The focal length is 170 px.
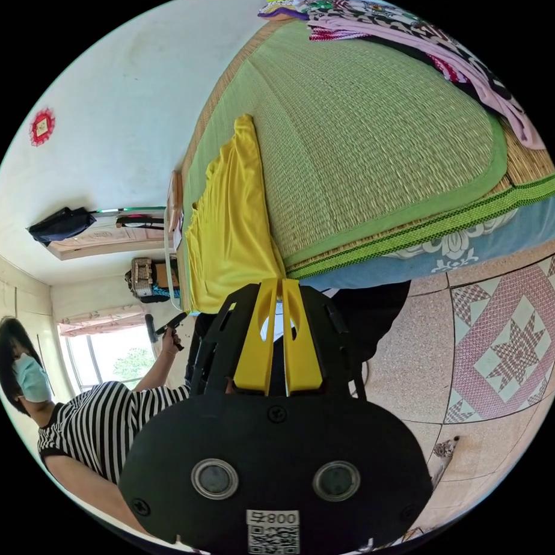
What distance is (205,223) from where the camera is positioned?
559 mm

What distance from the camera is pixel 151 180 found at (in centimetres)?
99.1

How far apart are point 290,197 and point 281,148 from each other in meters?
0.10

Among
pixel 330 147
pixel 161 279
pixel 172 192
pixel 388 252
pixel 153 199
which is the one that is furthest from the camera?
pixel 161 279

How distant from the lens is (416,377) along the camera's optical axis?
507 millimetres

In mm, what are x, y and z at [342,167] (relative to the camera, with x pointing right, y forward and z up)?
(71, 155, 121)

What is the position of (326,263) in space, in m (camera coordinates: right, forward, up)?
(0.055, 0.185, 0.016)

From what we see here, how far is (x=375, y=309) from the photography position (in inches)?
10.73

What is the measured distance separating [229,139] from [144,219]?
1.48 m

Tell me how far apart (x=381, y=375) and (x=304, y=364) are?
2.876 ft

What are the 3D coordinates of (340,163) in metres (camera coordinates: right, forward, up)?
(0.069, 0.156, 0.128)

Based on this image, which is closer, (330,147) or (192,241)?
(330,147)

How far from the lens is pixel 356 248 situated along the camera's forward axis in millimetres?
156

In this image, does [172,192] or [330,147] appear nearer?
[330,147]

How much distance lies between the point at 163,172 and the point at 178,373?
3261 millimetres

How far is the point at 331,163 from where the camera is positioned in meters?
0.16

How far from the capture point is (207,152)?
55.0cm

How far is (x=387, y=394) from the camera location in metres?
0.61

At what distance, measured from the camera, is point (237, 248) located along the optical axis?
319 millimetres

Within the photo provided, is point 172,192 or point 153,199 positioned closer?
point 172,192

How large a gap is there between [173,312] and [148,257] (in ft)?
3.75

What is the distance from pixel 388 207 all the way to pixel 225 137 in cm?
54.4

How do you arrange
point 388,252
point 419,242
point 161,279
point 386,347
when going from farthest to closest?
point 161,279
point 386,347
point 388,252
point 419,242
